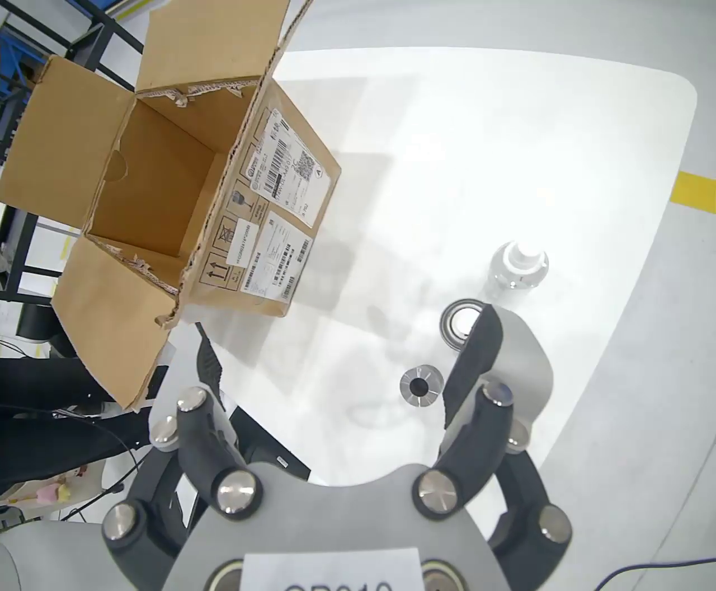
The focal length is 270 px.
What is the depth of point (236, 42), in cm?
27.6
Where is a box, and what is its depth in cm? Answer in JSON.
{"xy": [197, 185], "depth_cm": 51.8}
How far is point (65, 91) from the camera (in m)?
0.325
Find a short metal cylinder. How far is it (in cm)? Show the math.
Position in the image: (421, 384)
Opposite edges: (402, 396), (442, 376)
Span in pixels = √((442 - 402)² + (396 - 376)²) = 45 px
Actual span ≈ 4.6 cm
Distance = focal length × actual span / span in pixels = 270 × 4.6 / 45 = 27.6 cm
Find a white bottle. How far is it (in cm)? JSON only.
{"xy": [518, 265], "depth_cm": 18.0}
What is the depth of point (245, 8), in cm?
26.9
